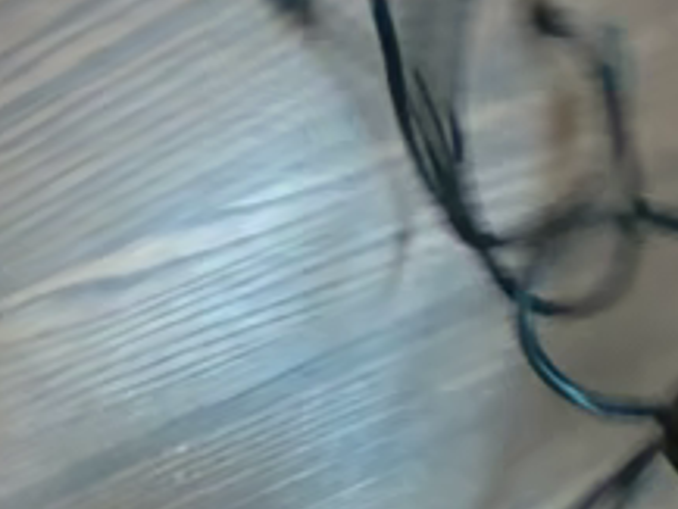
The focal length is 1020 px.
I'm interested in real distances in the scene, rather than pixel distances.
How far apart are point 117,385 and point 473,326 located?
0.148m

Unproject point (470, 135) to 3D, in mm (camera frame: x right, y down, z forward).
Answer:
(57, -50, 443)

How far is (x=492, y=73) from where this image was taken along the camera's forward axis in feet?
1.474

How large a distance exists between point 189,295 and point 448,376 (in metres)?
0.112

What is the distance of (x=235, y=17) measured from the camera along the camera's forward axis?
443mm

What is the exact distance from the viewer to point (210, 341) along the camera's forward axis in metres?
0.417

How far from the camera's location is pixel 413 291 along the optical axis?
16.87 inches

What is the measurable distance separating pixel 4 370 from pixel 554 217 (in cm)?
23.6

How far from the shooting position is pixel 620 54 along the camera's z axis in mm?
456

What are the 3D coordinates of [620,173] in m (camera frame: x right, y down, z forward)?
(0.124, -0.035, 0.446)

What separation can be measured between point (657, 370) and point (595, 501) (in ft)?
0.209

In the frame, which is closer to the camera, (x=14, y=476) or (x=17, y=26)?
(x=14, y=476)

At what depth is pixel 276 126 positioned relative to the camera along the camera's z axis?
1.430 ft

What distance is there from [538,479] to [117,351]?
0.182 m

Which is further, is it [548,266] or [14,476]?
[548,266]

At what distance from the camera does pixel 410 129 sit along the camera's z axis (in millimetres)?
441

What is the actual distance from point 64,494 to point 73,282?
8.5 cm

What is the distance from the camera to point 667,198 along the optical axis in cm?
44.7

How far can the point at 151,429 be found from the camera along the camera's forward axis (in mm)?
409

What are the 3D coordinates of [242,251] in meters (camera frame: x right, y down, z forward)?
(-0.039, 0.000, 0.425)
